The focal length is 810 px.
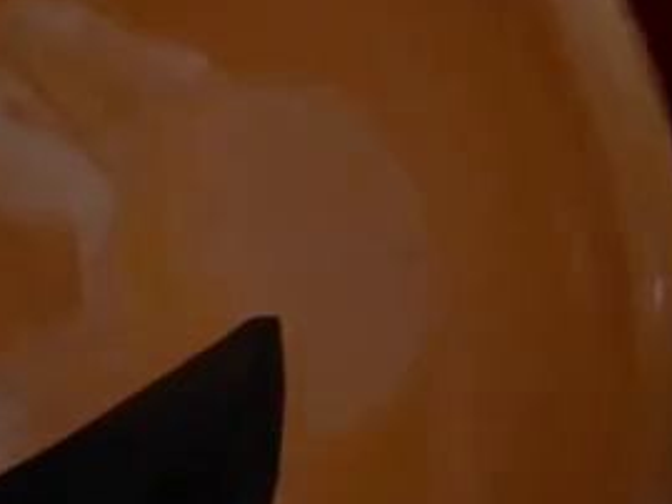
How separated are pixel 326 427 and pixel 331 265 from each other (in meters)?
0.028

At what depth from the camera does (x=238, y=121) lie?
5.65 inches

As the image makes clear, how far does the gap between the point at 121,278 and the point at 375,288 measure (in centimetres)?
4.9

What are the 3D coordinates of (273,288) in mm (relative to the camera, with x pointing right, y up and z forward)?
(-11, -6, 145)

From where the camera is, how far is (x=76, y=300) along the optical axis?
15.4 cm

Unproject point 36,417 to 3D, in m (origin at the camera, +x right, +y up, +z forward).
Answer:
(-0.054, -0.030, 0.153)

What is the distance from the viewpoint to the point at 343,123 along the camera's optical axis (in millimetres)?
135

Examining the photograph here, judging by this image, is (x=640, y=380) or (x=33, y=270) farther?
(x=33, y=270)

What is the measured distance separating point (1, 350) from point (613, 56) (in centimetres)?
12.4

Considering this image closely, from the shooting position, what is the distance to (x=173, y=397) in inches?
3.12

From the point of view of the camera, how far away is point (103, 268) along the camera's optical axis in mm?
153

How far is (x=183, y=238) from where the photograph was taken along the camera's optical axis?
0.149 metres

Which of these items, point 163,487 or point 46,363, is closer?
point 163,487

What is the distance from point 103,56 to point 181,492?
0.099m

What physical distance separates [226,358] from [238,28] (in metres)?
0.068

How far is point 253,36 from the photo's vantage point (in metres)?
0.136

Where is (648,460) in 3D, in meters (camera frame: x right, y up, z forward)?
(0.032, -0.021, 0.081)

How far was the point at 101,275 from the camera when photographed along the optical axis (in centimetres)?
15.3

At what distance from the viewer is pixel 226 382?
0.083 m
